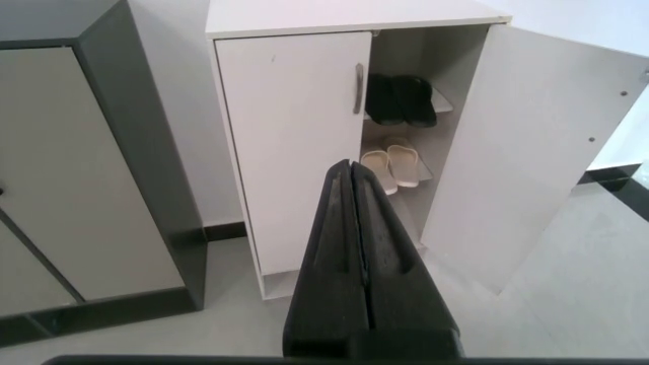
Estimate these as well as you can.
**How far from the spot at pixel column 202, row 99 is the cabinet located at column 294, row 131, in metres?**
Close to 0.34 m.

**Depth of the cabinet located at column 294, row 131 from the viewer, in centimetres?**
I'd estimate 61 cm.

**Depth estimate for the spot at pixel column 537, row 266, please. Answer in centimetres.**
109 cm.

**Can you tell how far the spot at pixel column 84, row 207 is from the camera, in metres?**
That's 0.63 m.

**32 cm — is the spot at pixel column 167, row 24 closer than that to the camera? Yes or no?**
No

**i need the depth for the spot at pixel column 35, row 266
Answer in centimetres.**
70 cm, roughly.

